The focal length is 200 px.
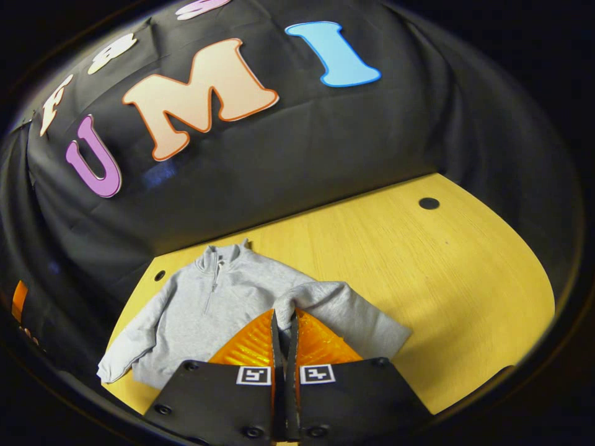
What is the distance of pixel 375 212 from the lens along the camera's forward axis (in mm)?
470

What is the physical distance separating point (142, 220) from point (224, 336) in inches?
21.34

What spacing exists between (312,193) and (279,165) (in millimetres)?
126

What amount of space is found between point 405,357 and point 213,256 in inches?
21.69

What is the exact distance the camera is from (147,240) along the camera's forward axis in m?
0.59

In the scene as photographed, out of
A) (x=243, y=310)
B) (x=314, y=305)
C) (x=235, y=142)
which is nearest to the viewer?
(x=314, y=305)

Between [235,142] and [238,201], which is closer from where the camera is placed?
[235,142]

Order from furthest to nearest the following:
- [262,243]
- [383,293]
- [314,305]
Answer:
[262,243], [383,293], [314,305]

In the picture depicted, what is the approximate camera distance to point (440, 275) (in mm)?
261

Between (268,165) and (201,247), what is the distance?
1.325 feet

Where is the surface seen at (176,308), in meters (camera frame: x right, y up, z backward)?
(-0.307, -0.249, -0.398)

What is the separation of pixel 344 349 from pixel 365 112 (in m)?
0.54

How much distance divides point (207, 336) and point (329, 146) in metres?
0.56

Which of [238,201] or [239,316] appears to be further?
[238,201]

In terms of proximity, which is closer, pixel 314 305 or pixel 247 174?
pixel 314 305

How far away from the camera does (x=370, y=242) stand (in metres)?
0.39

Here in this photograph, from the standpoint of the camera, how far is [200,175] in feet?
1.63

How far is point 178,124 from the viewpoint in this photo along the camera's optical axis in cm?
39.9

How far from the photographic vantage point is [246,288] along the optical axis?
0.37m

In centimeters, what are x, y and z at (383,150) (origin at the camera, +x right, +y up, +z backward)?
(23.6, 22.3, -46.9)

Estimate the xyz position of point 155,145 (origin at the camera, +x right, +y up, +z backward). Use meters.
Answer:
(-0.397, 0.255, -0.418)

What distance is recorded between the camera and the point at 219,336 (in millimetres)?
294

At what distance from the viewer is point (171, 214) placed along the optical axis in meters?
0.55
